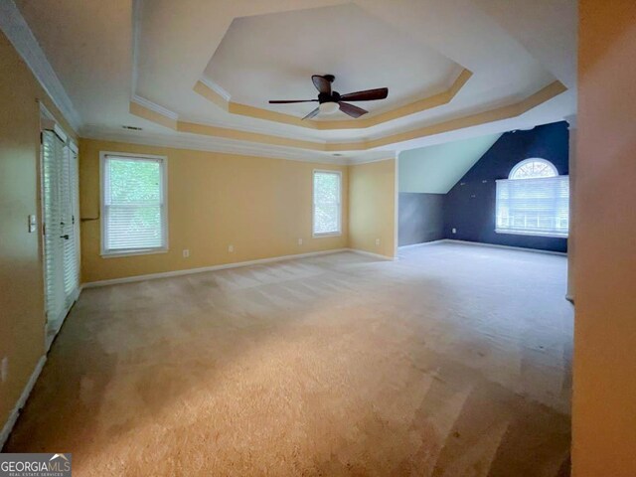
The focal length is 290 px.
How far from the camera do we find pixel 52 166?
2619mm

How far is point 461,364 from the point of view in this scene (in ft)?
7.30

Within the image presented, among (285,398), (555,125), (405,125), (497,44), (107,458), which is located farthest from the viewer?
(555,125)

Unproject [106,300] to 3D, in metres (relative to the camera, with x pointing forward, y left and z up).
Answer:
(3.70, 2.70, -0.79)

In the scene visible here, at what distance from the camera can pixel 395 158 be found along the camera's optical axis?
616 cm

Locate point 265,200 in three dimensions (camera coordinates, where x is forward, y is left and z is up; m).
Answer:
(5.93, 1.07, 0.78)

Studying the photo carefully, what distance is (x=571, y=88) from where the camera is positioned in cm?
276

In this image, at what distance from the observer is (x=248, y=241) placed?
577 cm

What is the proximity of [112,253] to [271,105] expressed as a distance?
3296 millimetres

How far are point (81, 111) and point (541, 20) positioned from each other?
14.6 feet

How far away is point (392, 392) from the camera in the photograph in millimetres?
1896

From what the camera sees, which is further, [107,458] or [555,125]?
[555,125]

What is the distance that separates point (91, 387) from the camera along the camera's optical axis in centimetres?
195

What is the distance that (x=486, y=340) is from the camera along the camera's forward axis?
2605 millimetres

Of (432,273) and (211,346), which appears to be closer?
(211,346)

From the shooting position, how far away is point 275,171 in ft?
19.7

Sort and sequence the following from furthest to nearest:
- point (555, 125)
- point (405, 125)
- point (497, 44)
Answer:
point (555, 125)
point (405, 125)
point (497, 44)

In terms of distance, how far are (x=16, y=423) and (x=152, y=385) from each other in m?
0.66

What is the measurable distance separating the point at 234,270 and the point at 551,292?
4954 millimetres

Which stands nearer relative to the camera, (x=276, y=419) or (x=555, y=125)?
(x=276, y=419)

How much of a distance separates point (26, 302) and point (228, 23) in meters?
2.35

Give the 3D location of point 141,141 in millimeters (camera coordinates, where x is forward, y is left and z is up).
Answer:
(4520, 2755, 1513)

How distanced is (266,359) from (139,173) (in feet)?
12.7
